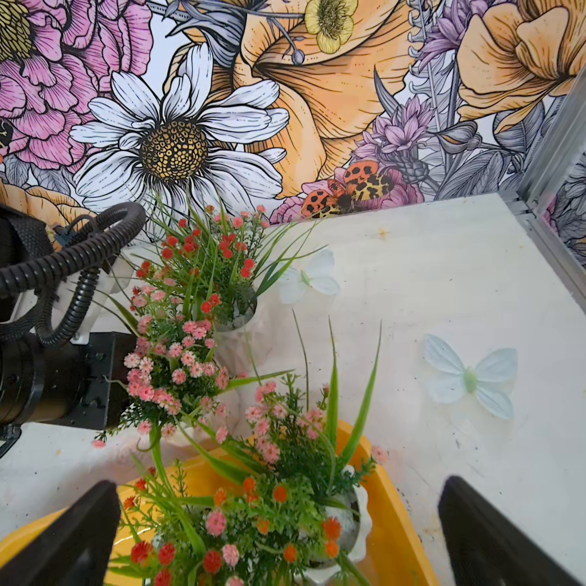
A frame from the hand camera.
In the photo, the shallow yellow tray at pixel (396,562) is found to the right of the gripper.
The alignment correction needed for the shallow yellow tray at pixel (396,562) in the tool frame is 95mm right and 199mm down.
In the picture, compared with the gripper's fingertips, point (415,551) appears lower.
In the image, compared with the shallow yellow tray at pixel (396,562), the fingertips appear higher.
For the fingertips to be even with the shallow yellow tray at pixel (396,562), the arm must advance 87mm.
